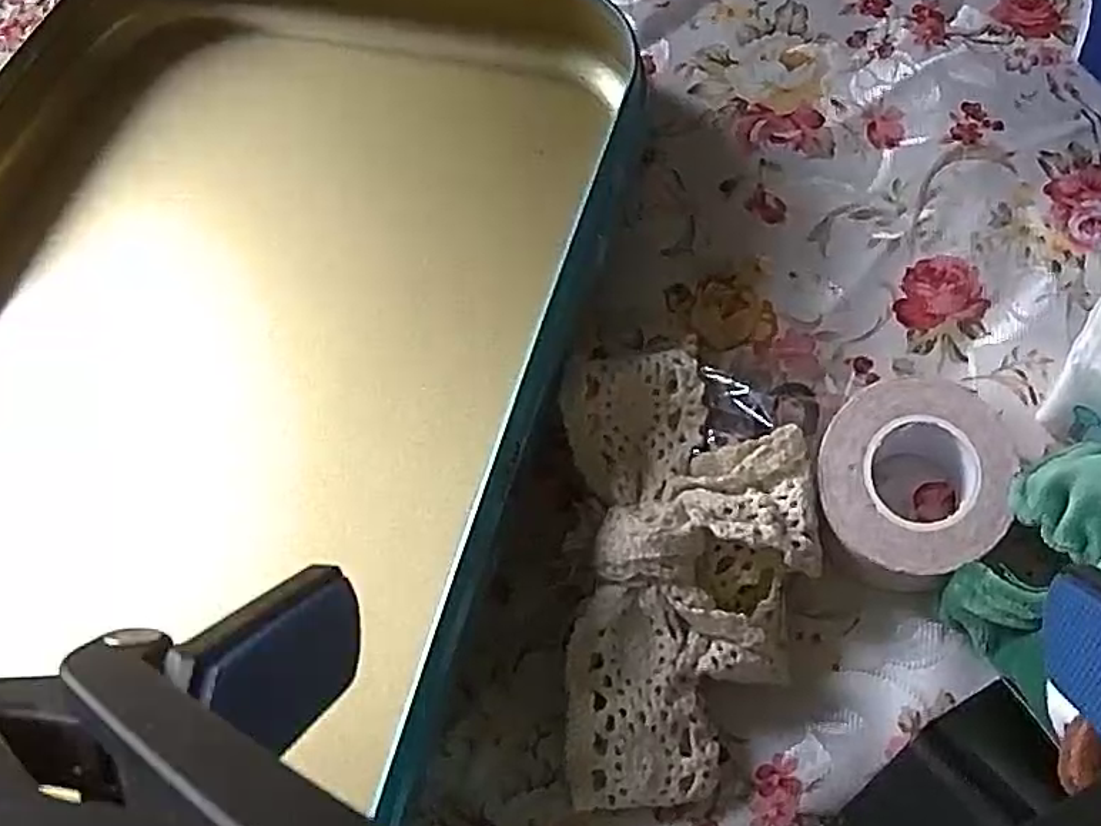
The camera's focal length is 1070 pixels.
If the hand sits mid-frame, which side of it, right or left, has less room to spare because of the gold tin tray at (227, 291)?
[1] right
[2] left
[2]
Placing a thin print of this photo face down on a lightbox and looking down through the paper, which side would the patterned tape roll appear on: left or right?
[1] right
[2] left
[2]
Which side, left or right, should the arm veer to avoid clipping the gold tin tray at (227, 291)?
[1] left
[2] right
[2]
